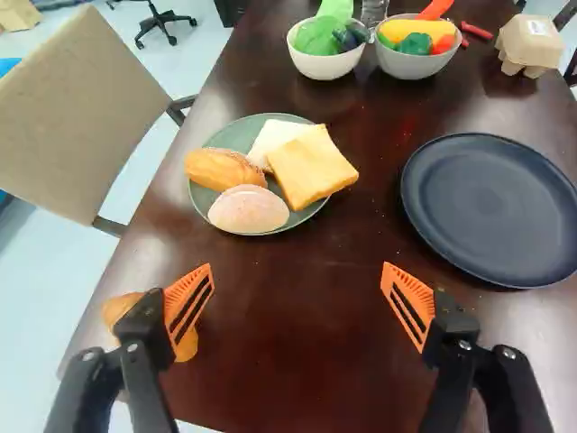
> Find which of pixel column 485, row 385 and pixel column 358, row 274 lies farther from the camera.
pixel column 358, row 274
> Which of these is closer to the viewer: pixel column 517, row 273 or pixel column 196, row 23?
pixel column 517, row 273
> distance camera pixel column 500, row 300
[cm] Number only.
26.4
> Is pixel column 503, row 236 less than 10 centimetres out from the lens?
nope
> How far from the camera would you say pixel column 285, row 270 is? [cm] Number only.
30.5
